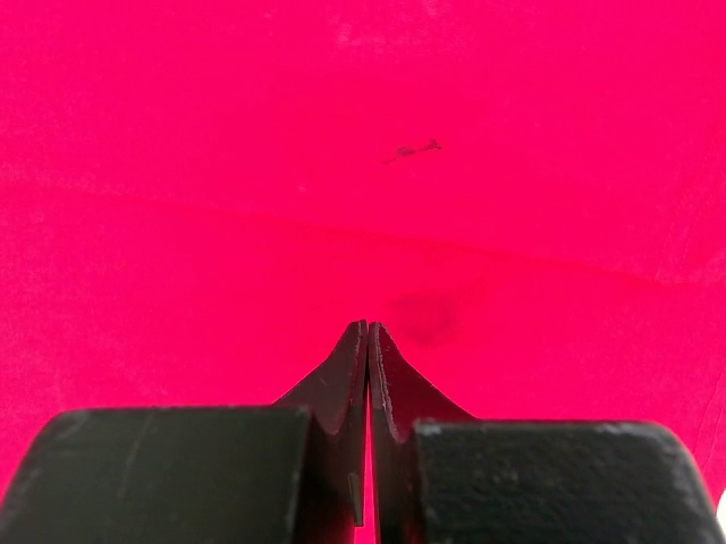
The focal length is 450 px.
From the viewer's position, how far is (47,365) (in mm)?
180

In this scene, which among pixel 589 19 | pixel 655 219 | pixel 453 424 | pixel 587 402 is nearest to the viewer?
pixel 453 424

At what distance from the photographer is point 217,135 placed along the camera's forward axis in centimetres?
15.3

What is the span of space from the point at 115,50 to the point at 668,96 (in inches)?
7.23

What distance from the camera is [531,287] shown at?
172 millimetres

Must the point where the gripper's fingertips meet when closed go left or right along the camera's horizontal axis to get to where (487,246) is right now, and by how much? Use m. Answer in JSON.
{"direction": "right", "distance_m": 0.044}

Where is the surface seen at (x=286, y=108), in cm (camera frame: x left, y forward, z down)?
(2.9, 15.0, -5.8)

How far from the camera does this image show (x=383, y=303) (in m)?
0.17

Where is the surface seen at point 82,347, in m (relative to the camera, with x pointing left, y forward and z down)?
(0.117, 0.178, 0.027)

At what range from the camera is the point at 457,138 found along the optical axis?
154 millimetres

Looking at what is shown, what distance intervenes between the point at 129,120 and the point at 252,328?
8.5cm

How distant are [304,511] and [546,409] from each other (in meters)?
0.17

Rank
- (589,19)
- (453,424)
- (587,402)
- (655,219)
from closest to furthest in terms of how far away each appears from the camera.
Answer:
(453,424), (589,19), (655,219), (587,402)

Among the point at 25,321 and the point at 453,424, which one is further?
the point at 25,321

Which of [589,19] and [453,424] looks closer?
[453,424]

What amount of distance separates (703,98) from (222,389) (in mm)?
205

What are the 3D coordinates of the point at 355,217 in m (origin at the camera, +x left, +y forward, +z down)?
(0.006, 0.162, -0.023)

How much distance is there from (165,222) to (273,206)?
0.134ft

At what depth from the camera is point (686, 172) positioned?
0.507 feet

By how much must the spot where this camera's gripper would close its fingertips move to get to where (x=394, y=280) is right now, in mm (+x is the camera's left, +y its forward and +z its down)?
(-10, 21, -17)

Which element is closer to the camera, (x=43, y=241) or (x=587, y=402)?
(x=43, y=241)

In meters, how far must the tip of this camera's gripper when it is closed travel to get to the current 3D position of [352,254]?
0.03

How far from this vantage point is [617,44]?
0.14 meters

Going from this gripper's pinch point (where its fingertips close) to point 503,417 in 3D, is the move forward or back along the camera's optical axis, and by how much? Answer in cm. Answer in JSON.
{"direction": "back", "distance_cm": 11.6}

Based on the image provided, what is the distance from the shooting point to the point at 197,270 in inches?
6.62

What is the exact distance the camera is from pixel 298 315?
0.17 metres

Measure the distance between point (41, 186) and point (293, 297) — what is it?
9.8cm
